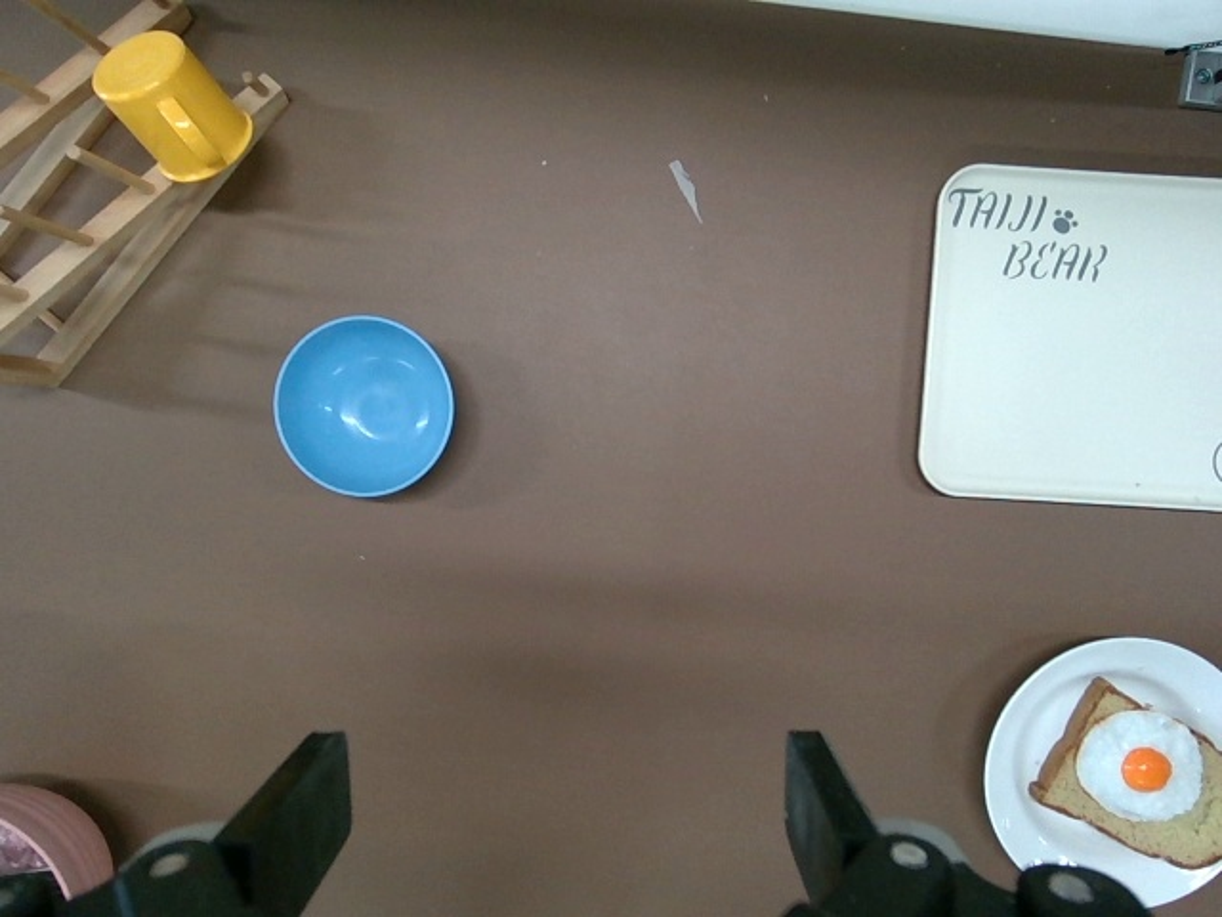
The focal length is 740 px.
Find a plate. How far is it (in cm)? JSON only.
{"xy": [1159, 673], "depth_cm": 58.5}
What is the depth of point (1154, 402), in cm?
59.7
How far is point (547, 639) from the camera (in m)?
0.610
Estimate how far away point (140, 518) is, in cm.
60.6
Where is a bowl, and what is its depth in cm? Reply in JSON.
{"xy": [363, 400], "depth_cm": 58.6}
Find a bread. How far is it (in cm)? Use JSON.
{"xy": [1186, 839], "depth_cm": 54.2}
